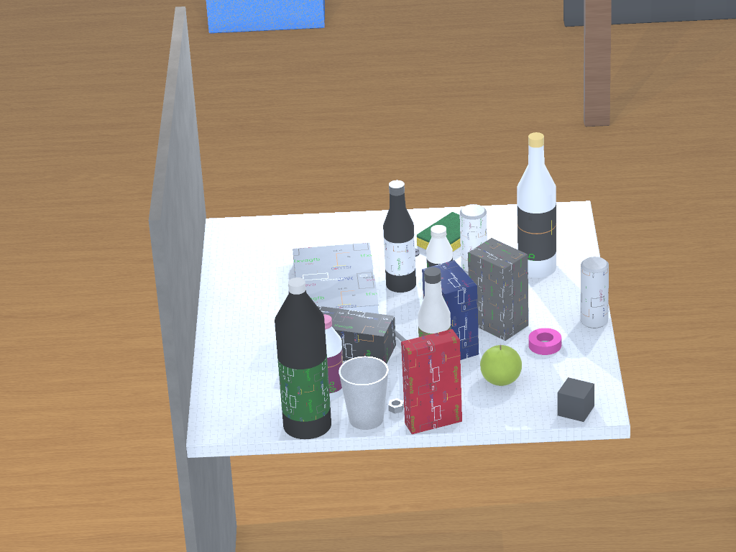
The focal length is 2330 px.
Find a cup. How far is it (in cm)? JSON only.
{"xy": [364, 390], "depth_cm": 416.7}
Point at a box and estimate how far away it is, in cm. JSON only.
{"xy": [500, 287], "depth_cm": 438.4}
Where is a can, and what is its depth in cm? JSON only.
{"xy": [471, 230], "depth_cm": 458.4}
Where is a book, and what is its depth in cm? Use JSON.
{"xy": [338, 276], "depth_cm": 459.3}
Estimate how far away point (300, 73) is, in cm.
714.2
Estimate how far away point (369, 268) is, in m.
4.612
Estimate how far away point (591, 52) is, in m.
6.652
